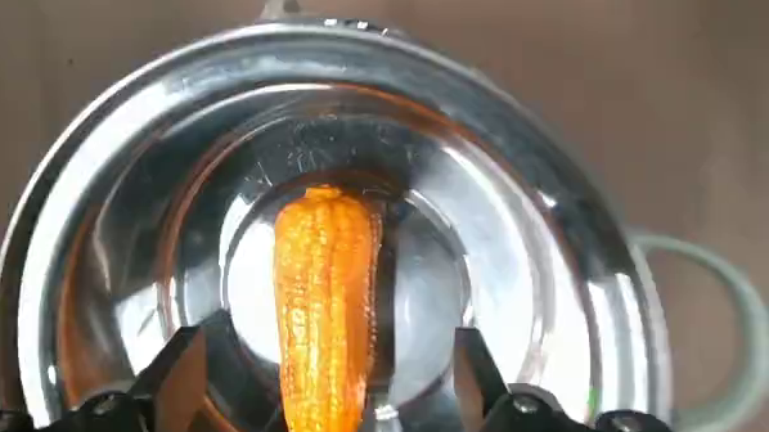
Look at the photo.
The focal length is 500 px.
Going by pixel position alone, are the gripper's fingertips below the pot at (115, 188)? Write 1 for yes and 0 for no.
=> 1.
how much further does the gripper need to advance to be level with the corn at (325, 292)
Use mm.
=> I'd say 52 millimeters.
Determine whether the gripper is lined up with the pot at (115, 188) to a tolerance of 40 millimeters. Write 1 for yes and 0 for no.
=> 0
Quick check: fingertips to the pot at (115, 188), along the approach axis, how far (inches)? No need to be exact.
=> Roughly 2 inches.
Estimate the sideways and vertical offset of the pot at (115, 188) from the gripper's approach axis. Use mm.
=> It's 91 millimeters to the left and 39 millimeters up in the gripper's frame.
